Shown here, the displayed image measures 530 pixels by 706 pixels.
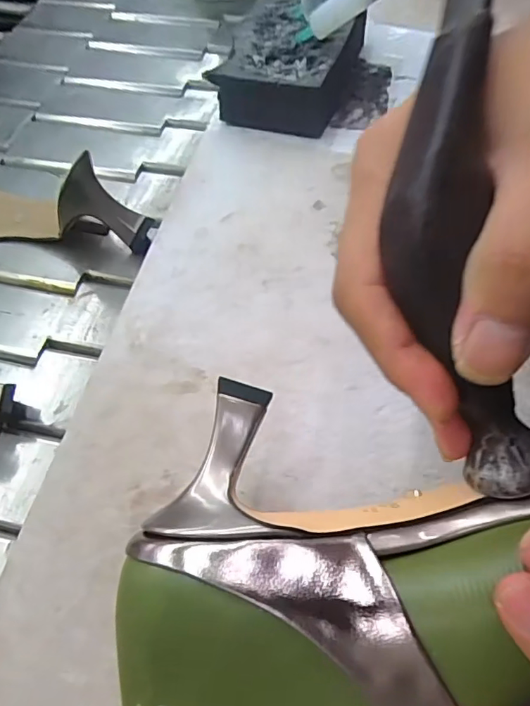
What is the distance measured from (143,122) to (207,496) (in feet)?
1.447

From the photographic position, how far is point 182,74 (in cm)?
56.7

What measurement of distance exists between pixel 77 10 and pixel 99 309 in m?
0.451

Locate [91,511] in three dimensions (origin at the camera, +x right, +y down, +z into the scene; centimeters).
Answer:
(-8.1, 7.5, 22.9)

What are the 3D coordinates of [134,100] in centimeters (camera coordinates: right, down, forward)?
(-12.6, -23.7, 54.3)

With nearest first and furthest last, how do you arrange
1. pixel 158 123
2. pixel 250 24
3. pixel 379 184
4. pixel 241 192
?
pixel 379 184 < pixel 241 192 < pixel 250 24 < pixel 158 123

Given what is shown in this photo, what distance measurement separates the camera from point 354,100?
41.2 centimetres

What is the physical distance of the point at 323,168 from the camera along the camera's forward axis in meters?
0.368

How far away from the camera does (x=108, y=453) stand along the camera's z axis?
247 mm

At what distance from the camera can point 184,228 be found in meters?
0.341

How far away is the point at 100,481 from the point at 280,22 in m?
0.362

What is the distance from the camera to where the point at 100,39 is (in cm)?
61.1

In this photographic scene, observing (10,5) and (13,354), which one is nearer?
(13,354)

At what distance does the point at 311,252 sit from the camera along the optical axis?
323 mm

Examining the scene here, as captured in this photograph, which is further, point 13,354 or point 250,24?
point 250,24

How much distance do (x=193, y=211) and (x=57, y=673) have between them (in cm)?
27.3

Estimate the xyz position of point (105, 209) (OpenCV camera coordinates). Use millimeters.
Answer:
(-114, -99, 391)

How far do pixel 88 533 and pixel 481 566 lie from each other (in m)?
0.166

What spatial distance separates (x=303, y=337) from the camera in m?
0.286

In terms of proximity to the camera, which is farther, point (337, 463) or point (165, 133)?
point (165, 133)

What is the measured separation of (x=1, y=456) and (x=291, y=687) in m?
0.240

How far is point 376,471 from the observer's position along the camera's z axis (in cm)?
23.9

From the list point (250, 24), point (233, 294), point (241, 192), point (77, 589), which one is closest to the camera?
point (77, 589)
